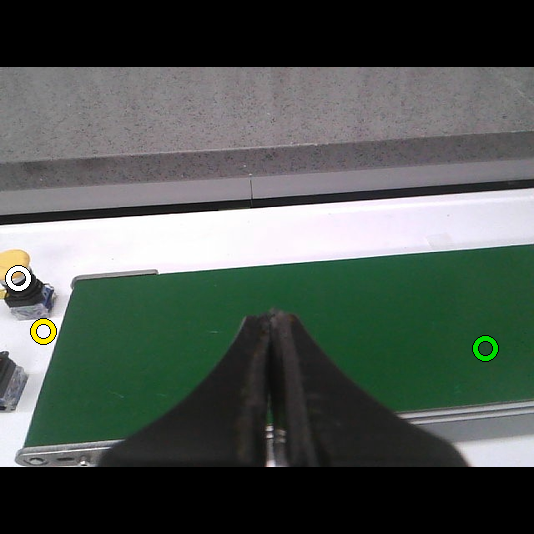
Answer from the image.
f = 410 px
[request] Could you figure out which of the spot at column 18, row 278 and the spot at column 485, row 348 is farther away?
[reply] Looking at the spot at column 18, row 278 and the spot at column 485, row 348, the one further back is the spot at column 18, row 278.
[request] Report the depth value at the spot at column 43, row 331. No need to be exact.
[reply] The spot at column 43, row 331 lies at roughly 423 millimeters from the camera.
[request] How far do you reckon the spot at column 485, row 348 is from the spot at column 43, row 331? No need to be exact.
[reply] Between the spot at column 485, row 348 and the spot at column 43, row 331, the distance is 412 millimeters.
